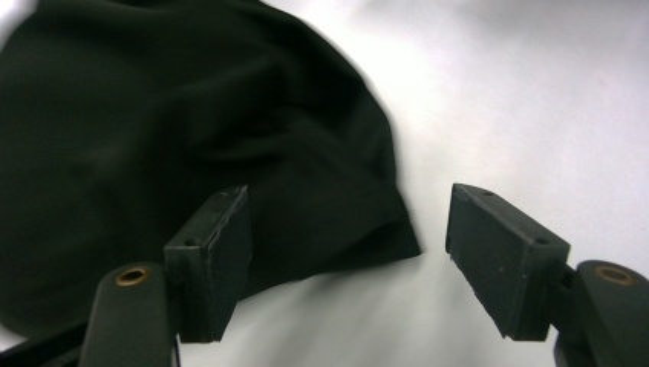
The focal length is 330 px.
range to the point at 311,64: 0.171 m
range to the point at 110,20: 0.177 m
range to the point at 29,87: 0.175 m
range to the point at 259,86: 0.167 m
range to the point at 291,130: 0.153 m
